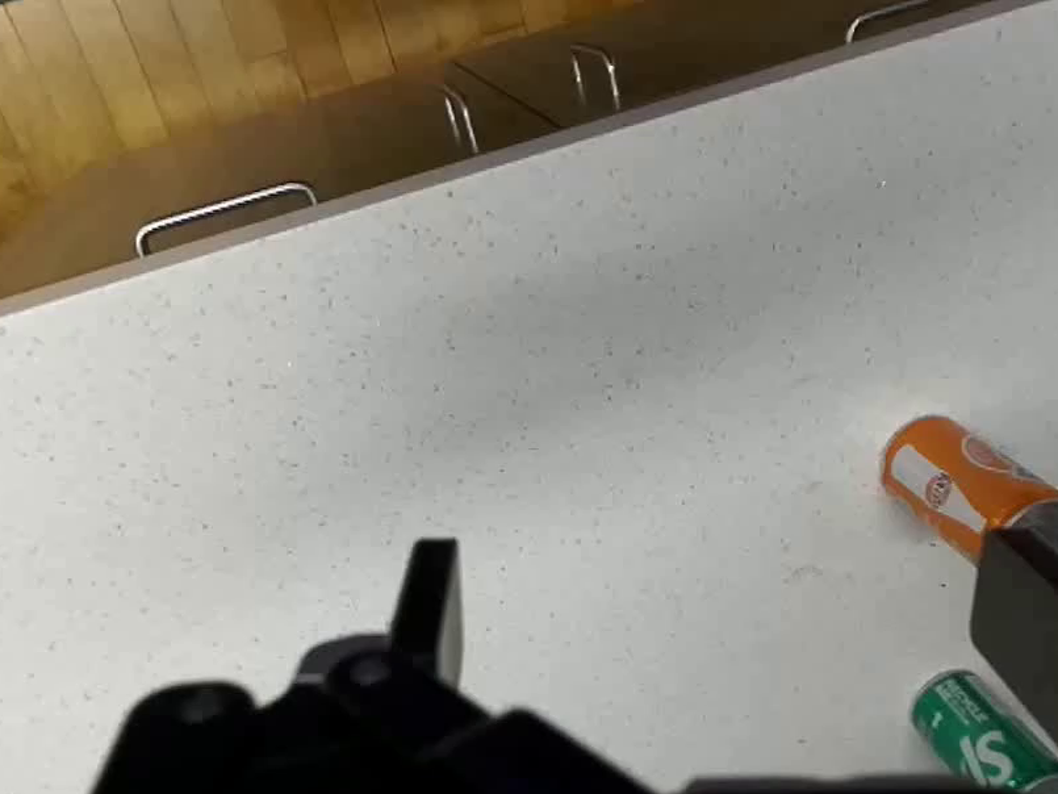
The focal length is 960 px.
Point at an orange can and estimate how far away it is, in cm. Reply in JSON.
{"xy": [969, 490], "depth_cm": 50.4}
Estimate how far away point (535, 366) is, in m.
0.496
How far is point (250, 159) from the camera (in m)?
0.946
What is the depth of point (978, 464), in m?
0.514
